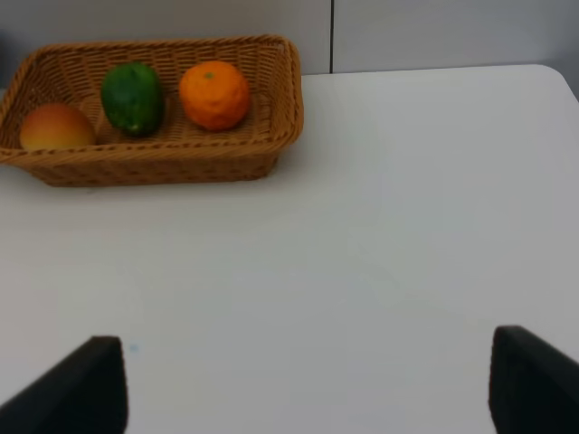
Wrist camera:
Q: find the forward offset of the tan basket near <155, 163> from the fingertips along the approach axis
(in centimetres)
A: about 39.1 cm
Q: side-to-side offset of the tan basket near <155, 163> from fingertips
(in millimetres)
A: 127 mm left
